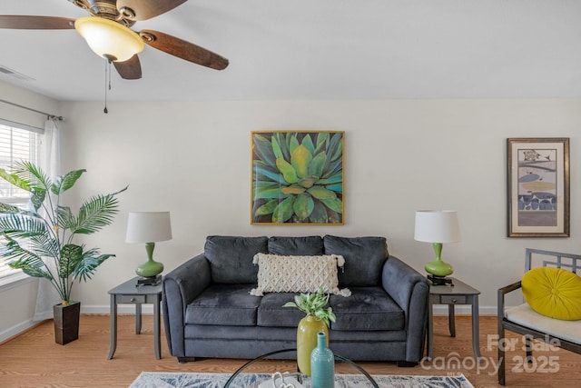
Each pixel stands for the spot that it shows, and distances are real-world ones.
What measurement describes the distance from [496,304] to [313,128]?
278 centimetres

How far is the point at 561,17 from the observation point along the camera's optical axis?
1.78 meters

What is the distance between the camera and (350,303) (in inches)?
92.4

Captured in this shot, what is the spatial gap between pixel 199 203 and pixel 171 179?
42 cm

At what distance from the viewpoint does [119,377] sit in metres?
2.19

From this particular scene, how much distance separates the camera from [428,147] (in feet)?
10.6

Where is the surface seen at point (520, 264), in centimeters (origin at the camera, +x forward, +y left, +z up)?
(320, -251, -77)

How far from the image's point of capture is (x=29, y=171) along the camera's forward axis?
262 cm

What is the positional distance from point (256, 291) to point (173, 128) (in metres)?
2.03

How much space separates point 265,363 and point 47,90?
133 inches

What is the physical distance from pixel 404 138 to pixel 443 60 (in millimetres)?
1025

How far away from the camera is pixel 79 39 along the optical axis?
1998 mm

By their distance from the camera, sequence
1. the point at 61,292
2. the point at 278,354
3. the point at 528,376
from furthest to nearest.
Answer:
the point at 61,292
the point at 528,376
the point at 278,354

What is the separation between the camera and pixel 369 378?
4.79ft

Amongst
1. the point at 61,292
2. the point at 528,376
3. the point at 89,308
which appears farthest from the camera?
the point at 89,308

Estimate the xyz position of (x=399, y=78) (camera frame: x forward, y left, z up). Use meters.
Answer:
(2.67, -1.00, 1.05)

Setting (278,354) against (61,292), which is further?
(61,292)

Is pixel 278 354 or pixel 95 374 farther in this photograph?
pixel 95 374

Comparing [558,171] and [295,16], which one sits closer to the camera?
[295,16]

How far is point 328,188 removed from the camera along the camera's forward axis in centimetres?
321

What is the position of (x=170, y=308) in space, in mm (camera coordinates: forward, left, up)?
(2338, 959, -912)

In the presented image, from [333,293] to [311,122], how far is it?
1.82 m

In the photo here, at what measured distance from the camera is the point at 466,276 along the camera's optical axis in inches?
127
